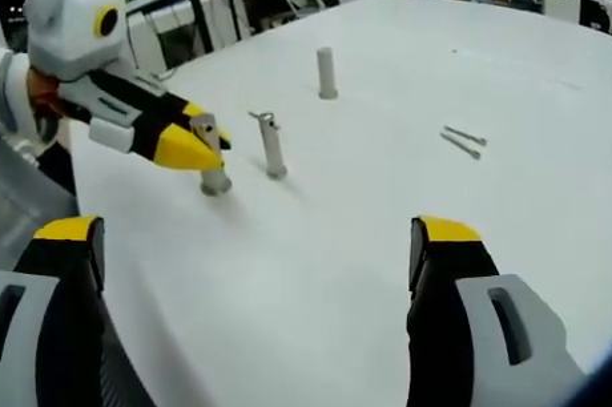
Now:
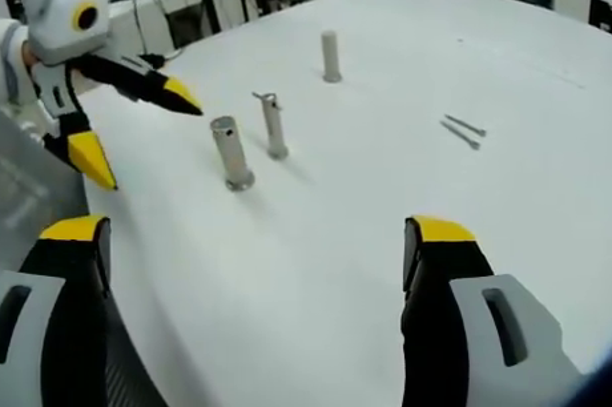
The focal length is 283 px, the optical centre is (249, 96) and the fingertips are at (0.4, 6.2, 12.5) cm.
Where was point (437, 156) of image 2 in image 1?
[437, 168]
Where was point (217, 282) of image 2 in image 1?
[219, 300]
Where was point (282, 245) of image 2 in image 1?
[284, 262]
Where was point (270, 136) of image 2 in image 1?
[268, 156]
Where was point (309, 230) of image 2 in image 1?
[311, 247]
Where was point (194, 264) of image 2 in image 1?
[196, 282]
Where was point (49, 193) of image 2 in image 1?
[43, 213]
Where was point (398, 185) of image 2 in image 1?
[399, 198]
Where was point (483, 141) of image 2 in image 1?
[483, 150]
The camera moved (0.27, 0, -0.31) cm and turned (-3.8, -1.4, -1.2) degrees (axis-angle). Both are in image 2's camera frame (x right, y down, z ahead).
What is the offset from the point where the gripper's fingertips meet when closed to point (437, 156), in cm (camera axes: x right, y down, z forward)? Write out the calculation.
In image 1: (437, 168)
Lens distortion: too large to triangulate
Depth by eye ≈ 20.8 cm
Right of the camera ≈ 16.8 cm
Down from the camera ≈ 5.4 cm
From the fingertips = (right, down, depth) − fingertips = (16.8, 5.4, 20.8) − (0.4, 6.2, 12.5) = (16.4, -0.8, 8.3) cm
If I closed now, would that point be between the fingertips? no
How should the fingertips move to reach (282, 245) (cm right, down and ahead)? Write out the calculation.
In image 1: (284, 262)
Lens distortion: too large to triangulate
Depth by eye ≈ 17.7 cm
Right of the camera ≈ 2.3 cm
Down from the camera ≈ 10.4 cm
From the fingertips = (right, down, depth) − fingertips = (2.3, 10.4, 17.7) − (0.4, 6.2, 12.5) = (1.9, 4.2, 5.2) cm
If I closed now, would that point be between the fingertips? no
